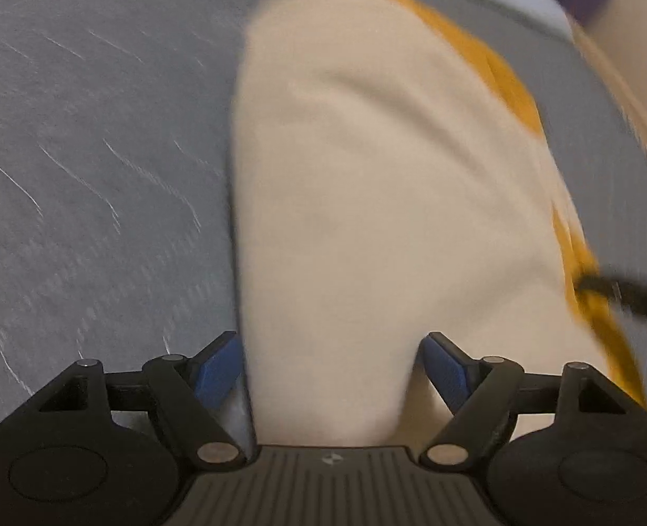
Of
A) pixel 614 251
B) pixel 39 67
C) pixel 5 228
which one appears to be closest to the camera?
pixel 5 228

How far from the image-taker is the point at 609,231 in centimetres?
45.2

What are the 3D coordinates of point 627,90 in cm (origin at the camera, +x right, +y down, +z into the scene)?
(80.6, -44.6, 72.1)

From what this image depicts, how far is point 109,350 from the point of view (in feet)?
0.600

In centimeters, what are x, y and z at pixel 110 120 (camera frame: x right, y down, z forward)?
(-15.3, -10.0, 23.5)

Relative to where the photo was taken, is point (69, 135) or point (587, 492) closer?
point (587, 492)

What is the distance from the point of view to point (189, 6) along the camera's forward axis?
0.311m

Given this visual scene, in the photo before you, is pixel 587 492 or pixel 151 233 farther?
pixel 151 233

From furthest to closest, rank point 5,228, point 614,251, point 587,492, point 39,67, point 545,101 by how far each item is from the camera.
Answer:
point 545,101 → point 614,251 → point 39,67 → point 5,228 → point 587,492

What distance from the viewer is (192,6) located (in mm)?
312

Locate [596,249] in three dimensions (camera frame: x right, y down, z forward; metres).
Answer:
(0.352, -0.013, 0.415)

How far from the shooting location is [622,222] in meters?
0.486

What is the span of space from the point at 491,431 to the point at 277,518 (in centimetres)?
4.5

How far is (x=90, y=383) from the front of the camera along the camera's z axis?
80 millimetres

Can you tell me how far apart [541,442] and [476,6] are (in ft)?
2.720

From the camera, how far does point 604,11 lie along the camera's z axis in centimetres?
97.3

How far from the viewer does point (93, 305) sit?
188 millimetres

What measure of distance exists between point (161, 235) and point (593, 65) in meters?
1.134

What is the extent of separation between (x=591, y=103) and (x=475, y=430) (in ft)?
2.892

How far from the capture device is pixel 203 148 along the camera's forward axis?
25.5 cm

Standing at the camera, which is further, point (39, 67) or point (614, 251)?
point (614, 251)

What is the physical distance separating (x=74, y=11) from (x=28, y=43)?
0.202 feet

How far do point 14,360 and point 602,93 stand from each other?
1.148 metres
